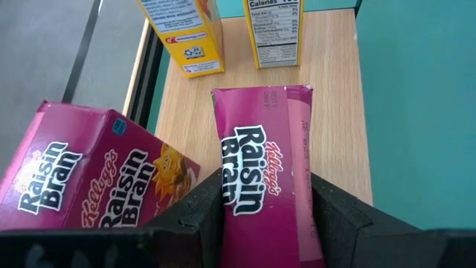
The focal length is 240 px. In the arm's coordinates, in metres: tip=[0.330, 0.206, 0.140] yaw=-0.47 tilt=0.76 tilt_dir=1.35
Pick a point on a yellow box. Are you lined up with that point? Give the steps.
Yellow box: at (184, 19)
Spot straight below the gripper: (262, 178)
Offset right in the picture ≈ -0.056 m
Offset up in the picture ≈ 0.124 m
Picture right, in the arm's axes = (cos(yaw), sin(yaw)) = (cos(-0.47), sin(-0.47)) = (0.892, -0.453)
Picture up, in the arm's axes = (-sin(yaw), cos(yaw)) = (0.453, 0.892)
Move = offset right × picture right + offset up × picture up = -0.056 × (0.892, -0.453) + 0.124 × (0.453, 0.892) = (0.006, 0.136) m
Goal = tip + move = (0.330, 0.206) + (0.006, 0.136) = (0.336, 0.342) m
Length of the move = √(0.006² + 0.136²) = 0.136 m
Lined up (within 0.02 m)? 0.136 ≥ 0.02, so no
